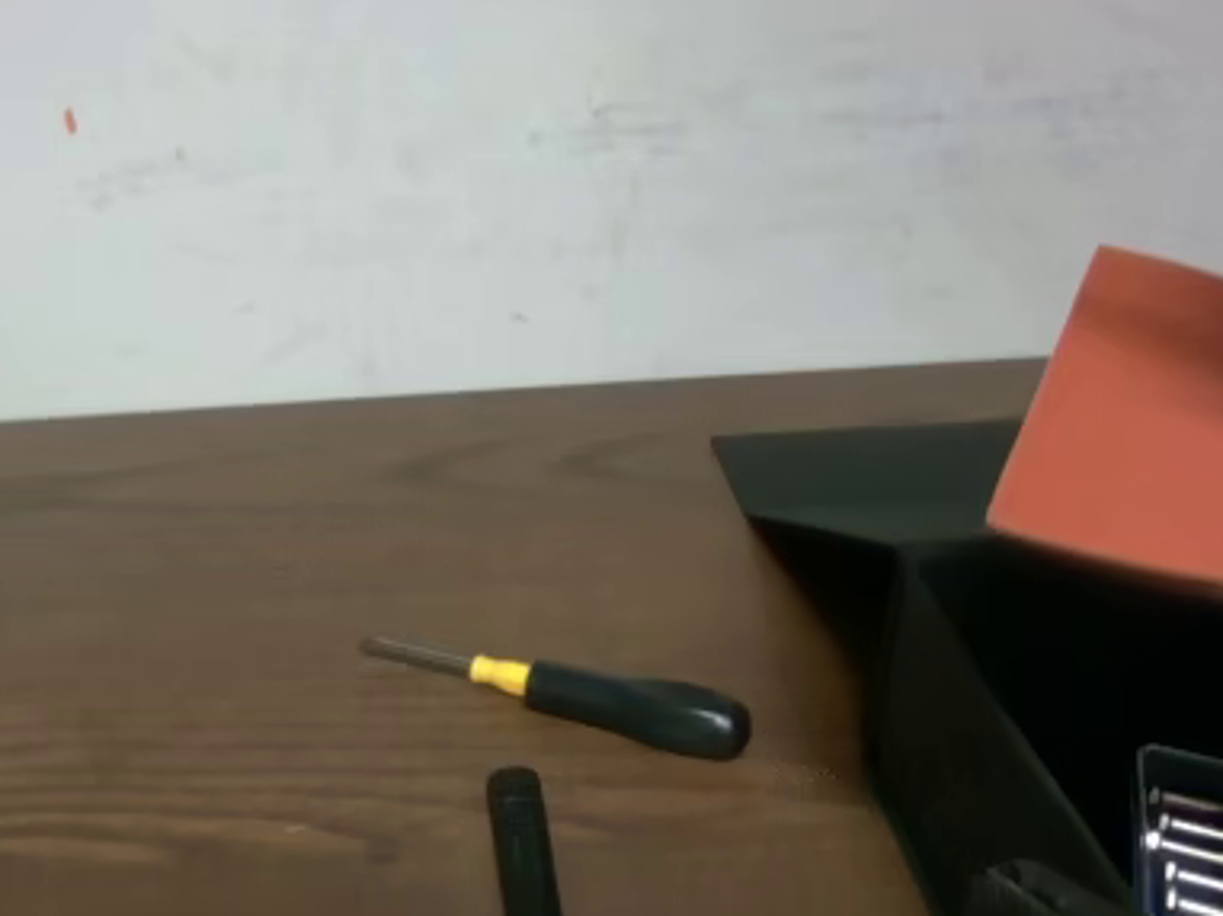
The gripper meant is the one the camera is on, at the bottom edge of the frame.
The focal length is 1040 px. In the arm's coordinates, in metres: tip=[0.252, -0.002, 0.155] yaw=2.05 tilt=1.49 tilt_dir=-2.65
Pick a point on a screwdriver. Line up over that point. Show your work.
Screwdriver: at (673, 715)
Where the gripper would land: below the image
Offset right in the image ≈ 0.058 m
Offset up in the image ≈ 0.203 m
Image right, in the arm's axes = (cos(yaw), sin(yaw)) = (cos(2.05), sin(2.05)) = (-0.461, 0.887)
Image up, in the arm's axes = (-sin(yaw), cos(yaw)) = (-0.887, -0.461)
Move = offset right * image right + offset up * image up = 0.058 * (-0.461, 0.887) + 0.203 * (-0.887, -0.461) = (-0.207, -0.042) m
Target = tip + move = (0.252, -0.002) + (-0.207, -0.042) = (0.045, -0.044) m
Distance to move = sqrt((-0.207)^2 + (-0.042)^2) = 0.211 m
Lined up before moving (within 0.02 m)? 0.211 >= 0.02, so no
